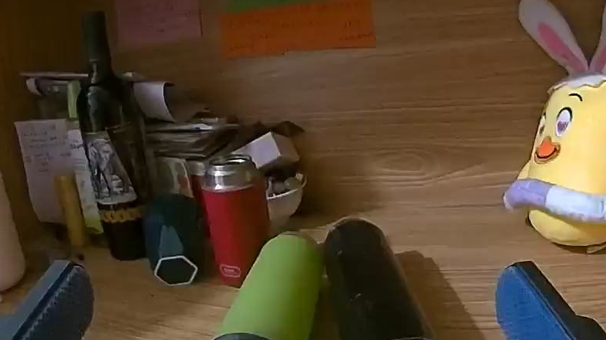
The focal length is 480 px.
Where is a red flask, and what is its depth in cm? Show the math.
Position in the image: (234, 219)
Edges: (206, 224), (268, 215)
Size in pixels = √((268 − 206)² + (224 − 215)²) = 63 px
Real size ≈ 6.1 cm
Depth = focal length × real size / size in pixels = 480 × 6.1 / 63 = 46.5 cm
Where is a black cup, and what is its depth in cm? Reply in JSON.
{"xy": [380, 308], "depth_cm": 30.4}
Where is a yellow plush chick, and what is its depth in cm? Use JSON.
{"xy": [589, 177], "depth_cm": 37.7}
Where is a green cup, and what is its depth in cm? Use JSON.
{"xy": [269, 320], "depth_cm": 30.4}
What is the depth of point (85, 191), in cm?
57.5
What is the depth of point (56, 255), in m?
0.564
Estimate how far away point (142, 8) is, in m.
0.677
